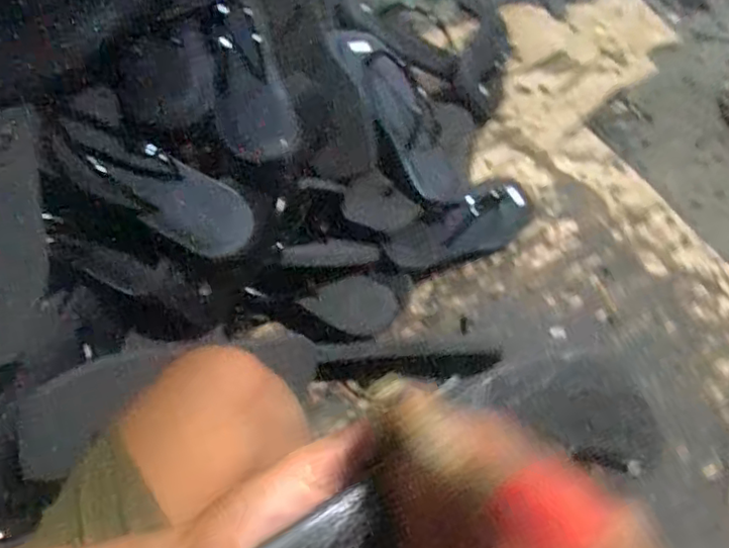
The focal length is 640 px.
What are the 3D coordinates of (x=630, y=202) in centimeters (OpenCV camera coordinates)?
(34.3, -9.2, 82.7)

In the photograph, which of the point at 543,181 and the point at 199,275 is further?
the point at 543,181

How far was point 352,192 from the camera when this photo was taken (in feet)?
2.340

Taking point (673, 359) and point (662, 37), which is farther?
point (662, 37)

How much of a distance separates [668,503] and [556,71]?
0.663 m

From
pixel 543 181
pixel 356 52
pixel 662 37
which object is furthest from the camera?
pixel 662 37

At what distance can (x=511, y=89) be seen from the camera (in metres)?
0.961

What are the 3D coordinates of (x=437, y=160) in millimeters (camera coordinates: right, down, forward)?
(84, -131, 739)

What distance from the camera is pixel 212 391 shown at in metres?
0.457

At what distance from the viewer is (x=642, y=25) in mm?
1053

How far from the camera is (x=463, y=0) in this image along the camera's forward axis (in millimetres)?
1127

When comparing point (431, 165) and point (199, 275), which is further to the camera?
point (431, 165)

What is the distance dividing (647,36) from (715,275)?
1.577 feet

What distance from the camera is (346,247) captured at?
69.2cm

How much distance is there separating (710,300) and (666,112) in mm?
331

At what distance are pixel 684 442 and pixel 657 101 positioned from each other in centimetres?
53.2

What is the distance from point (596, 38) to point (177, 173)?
778 mm

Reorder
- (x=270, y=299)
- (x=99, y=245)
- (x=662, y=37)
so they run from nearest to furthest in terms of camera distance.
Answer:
1. (x=99, y=245)
2. (x=270, y=299)
3. (x=662, y=37)

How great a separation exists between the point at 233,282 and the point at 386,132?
0.816 ft

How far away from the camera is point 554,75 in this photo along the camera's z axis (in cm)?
99.2

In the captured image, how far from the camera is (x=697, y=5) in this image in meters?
1.110

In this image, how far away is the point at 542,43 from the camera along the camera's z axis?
102.2cm

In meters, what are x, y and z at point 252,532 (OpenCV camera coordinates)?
(-0.045, 0.104, 0.259)
